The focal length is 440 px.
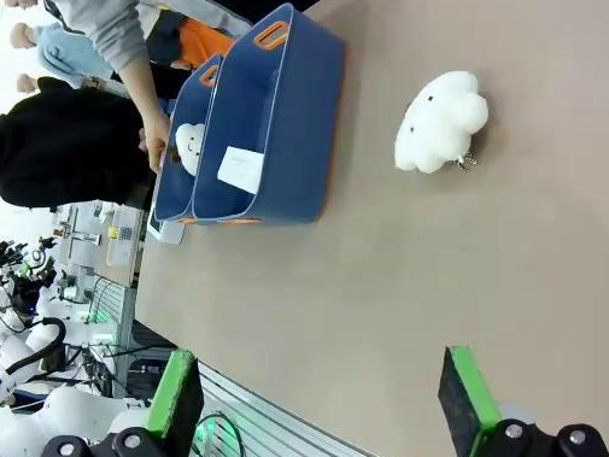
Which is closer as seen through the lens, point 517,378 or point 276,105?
point 517,378

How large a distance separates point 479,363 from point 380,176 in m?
0.222

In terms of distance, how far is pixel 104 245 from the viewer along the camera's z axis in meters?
2.137

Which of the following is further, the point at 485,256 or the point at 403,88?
the point at 403,88

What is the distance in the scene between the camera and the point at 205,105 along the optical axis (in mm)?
827

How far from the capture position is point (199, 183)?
0.623 meters

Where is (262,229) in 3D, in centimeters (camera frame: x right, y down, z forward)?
(-6.2, 0.2, 63.8)

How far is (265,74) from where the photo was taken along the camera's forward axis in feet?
2.256

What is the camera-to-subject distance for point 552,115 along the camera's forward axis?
301 millimetres

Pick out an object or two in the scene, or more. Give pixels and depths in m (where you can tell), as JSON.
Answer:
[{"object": "baskets", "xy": [269, 126]}, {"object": "white toy", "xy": [439, 122], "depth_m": 0.345}]

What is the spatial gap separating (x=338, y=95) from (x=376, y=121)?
8.9 cm

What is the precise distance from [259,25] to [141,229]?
4.417 ft

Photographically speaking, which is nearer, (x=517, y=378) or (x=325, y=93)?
(x=517, y=378)

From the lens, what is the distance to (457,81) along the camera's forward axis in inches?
13.67

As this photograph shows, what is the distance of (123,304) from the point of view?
1.778 m

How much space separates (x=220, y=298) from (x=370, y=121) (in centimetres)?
39.3

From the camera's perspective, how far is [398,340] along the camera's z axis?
39.0 centimetres

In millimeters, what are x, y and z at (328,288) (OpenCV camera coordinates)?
(27, 68, 491)
